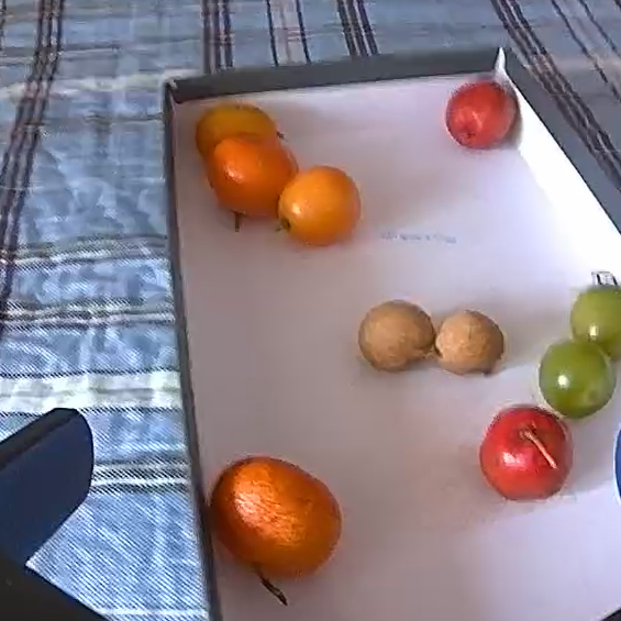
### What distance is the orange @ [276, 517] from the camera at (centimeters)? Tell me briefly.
The orange @ [276, 517] sits 21.1 cm from the camera.

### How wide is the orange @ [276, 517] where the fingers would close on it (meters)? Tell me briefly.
The breadth of the orange @ [276, 517] is about 0.038 m.

